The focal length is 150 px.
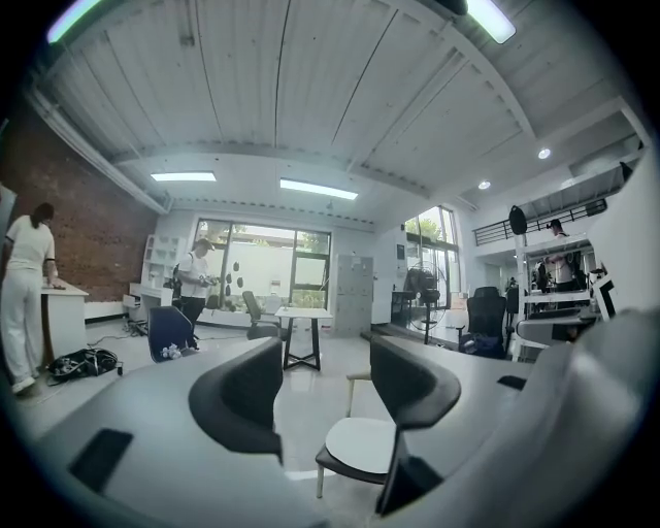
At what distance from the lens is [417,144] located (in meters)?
1.757

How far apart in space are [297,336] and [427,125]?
4.378 m

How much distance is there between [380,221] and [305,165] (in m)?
2.969

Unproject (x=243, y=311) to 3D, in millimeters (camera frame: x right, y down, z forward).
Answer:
(-2254, 1378, 3644)

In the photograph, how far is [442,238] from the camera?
251.17 inches

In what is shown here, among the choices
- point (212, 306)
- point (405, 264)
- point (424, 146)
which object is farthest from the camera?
point (405, 264)

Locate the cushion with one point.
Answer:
(361, 446)

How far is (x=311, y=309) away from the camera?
244.0 cm

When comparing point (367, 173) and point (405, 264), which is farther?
point (405, 264)

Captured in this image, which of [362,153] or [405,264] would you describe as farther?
[405,264]

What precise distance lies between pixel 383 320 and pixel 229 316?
12.978 feet

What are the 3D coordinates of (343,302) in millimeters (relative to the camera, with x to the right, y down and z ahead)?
(317, 1062, 3705)

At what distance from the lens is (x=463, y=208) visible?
22.454 ft

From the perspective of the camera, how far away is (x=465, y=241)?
6.491 meters

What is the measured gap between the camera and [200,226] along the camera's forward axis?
3.530 metres

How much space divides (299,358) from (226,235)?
3.554 metres

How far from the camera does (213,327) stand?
10.332 ft

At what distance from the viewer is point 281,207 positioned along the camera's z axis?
384.7cm
